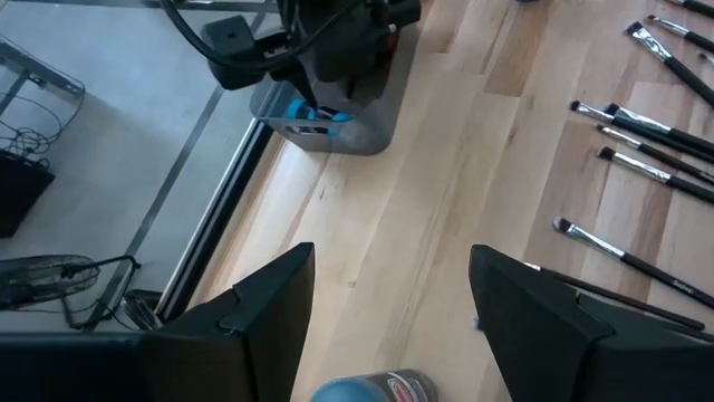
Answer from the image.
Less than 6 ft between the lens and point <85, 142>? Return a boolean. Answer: false
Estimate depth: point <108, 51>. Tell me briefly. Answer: That's 8.2 ft.
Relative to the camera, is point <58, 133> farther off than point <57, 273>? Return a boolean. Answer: true
